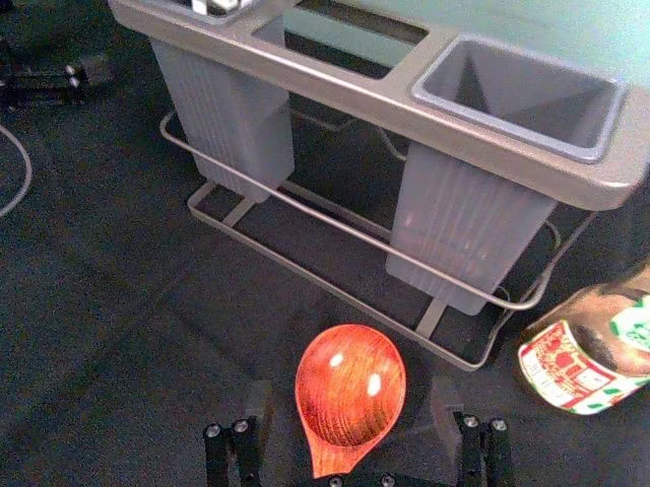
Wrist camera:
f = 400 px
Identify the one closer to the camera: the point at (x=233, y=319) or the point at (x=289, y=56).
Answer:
point at (x=289, y=56)
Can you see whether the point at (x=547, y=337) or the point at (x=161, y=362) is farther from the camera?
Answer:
point at (x=161, y=362)
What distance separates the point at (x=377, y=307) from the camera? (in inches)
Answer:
10.6
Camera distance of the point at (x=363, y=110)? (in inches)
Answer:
5.8
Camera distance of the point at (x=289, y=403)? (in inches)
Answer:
9.4
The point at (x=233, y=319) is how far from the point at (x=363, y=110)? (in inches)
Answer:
6.8
